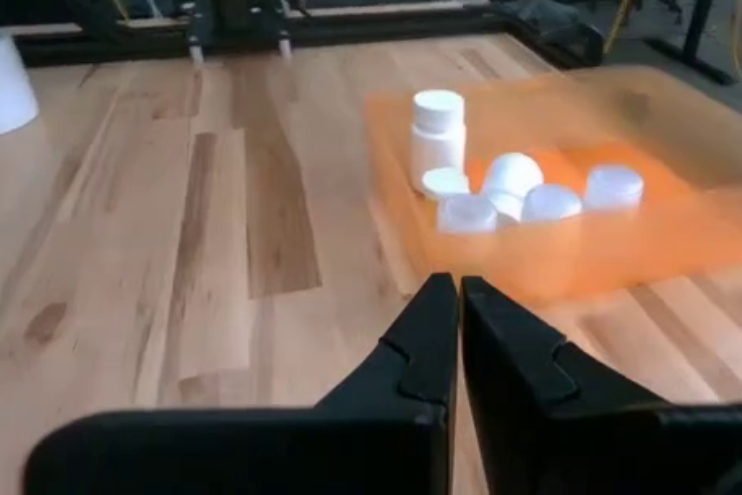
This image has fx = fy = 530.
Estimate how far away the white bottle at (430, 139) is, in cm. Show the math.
Physical size ≈ 3.8 cm
Edge pixels: (411, 139), (464, 141)
Size in pixels = √((464 - 411)² + (141 - 139)²) = 53 px
Depth = focal length · physical size / size in pixels = 530 · 3.8 / 53 = 38.0 cm
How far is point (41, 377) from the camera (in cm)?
26.4
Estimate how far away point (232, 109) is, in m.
0.525
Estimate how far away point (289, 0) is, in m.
0.720
